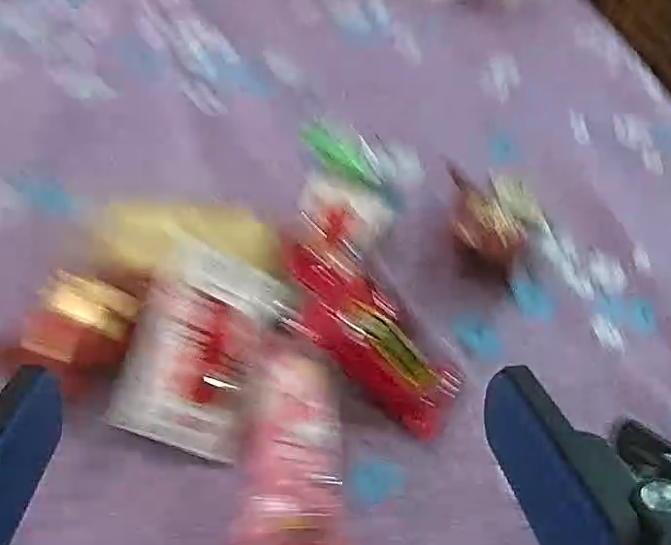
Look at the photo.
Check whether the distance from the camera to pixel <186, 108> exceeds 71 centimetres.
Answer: no
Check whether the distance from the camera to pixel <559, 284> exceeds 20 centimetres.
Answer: yes
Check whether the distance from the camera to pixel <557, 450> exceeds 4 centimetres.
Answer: yes
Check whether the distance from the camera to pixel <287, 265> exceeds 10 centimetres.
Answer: yes
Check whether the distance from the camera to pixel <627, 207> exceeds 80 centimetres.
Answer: no
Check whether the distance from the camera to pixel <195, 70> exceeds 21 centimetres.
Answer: yes
